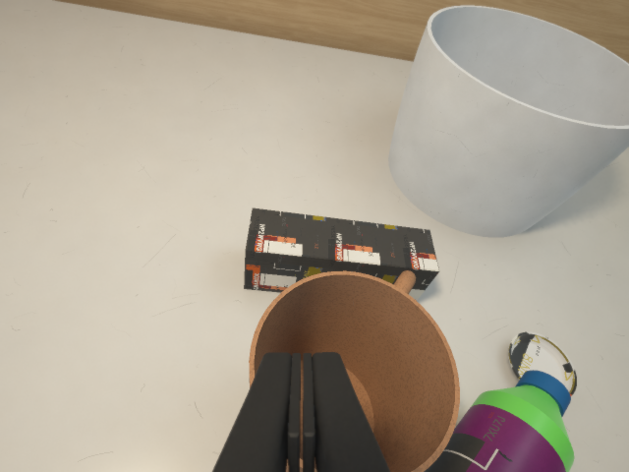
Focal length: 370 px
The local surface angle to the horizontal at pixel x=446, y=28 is 89°.
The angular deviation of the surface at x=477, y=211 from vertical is 8°.
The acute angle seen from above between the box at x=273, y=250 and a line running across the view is 1°.
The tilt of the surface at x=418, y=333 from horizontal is 87°.
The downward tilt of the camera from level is 50°.
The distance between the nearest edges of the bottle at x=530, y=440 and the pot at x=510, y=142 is 6 inches.
